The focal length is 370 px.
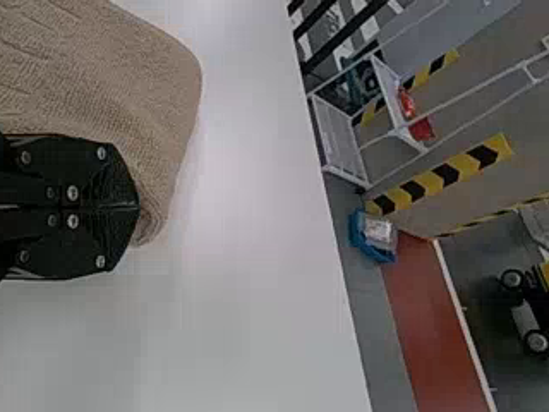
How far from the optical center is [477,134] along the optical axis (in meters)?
1.92

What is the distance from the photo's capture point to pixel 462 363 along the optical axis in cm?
234.2

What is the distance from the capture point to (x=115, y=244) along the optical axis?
0.19 m

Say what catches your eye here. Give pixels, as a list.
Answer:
- towel [90,78]

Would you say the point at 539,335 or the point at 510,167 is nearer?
the point at 510,167

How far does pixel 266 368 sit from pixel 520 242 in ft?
18.20

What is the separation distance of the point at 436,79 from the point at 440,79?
0.02 metres

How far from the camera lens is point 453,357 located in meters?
2.30

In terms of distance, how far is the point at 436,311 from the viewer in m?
2.40

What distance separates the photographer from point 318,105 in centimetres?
226.7

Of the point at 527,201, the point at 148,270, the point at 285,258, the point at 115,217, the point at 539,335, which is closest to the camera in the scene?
the point at 115,217

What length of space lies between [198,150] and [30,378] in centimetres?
20.4

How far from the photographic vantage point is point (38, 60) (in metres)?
0.22

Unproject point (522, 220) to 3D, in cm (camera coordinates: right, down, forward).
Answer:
(361.4, 21.3, 551.2)

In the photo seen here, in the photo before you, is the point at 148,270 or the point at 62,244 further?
the point at 148,270

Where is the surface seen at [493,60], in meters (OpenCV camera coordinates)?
(1.141, -0.757, 1.962)

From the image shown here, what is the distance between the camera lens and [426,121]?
1912 mm

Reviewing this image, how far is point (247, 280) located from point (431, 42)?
239.6 centimetres
